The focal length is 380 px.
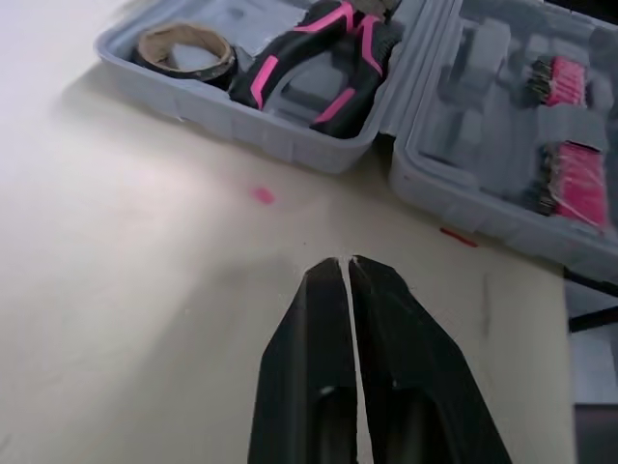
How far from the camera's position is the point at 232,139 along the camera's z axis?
15.7 cm

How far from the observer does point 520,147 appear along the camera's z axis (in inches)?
6.99

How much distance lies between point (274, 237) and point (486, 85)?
145mm

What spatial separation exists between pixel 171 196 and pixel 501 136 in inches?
6.01

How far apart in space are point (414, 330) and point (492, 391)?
0.236 feet

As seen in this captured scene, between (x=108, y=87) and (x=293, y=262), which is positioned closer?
(x=293, y=262)

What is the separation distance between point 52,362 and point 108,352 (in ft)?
0.05

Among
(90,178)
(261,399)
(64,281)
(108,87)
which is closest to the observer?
(261,399)

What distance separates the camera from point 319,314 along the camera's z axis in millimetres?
70

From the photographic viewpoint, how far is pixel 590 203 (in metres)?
0.15

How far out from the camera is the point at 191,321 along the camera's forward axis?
0.11 m

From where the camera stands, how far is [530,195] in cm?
16.0

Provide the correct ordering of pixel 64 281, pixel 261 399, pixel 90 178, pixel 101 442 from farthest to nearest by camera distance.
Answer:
pixel 90 178 → pixel 64 281 → pixel 101 442 → pixel 261 399

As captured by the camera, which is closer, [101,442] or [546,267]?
[101,442]

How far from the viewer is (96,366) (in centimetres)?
10.2

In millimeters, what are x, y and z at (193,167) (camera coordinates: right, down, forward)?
(-46, -26, 146)

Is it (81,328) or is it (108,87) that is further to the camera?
(108,87)

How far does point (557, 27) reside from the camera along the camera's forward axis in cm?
23.7

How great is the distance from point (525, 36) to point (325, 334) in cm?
25.3

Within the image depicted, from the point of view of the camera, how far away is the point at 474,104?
19.1cm

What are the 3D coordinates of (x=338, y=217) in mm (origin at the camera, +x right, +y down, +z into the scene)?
(10, -7, 144)

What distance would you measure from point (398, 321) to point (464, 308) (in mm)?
76

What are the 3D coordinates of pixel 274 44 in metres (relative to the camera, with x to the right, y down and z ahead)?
(-0.018, -0.089, 0.174)
